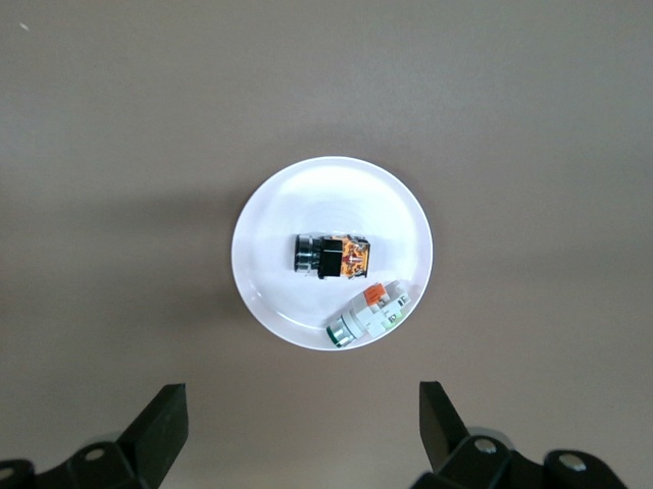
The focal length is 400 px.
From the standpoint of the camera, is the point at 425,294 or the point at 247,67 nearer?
the point at 247,67

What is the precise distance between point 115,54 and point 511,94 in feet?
1.131

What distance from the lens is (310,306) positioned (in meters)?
0.389

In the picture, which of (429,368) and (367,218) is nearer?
(367,218)

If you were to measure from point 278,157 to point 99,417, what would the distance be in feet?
1.075

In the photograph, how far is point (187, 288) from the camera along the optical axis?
381 mm

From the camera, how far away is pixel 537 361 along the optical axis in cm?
41.8

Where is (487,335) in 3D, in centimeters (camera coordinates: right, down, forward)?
(16.4, 9.3, 40.8)

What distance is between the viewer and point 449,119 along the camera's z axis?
35.5cm

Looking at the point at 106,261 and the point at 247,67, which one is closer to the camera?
the point at 247,67

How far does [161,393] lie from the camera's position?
0.454ft

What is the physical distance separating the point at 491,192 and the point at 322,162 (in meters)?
0.162

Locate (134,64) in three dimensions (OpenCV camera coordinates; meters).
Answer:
(-0.165, -0.154, 0.332)

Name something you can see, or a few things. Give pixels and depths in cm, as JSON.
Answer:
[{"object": "switch", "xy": [332, 256], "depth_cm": 34.8}]

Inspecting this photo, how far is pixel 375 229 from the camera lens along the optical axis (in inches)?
14.70

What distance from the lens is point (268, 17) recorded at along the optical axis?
328 mm

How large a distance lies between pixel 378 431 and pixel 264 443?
4.87 inches

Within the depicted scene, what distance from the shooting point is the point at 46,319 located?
381mm
